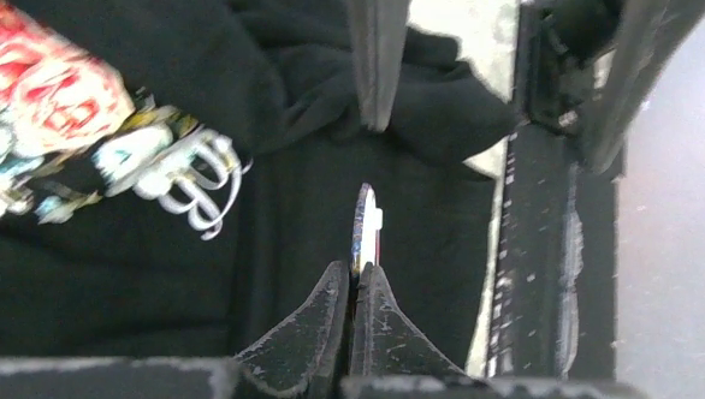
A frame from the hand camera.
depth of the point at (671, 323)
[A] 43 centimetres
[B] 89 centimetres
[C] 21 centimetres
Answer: A
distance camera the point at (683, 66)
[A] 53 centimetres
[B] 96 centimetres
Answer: A
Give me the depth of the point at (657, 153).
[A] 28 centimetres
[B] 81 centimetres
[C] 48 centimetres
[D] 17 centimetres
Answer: C
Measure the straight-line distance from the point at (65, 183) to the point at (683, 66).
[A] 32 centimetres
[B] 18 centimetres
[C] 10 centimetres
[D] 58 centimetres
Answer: D
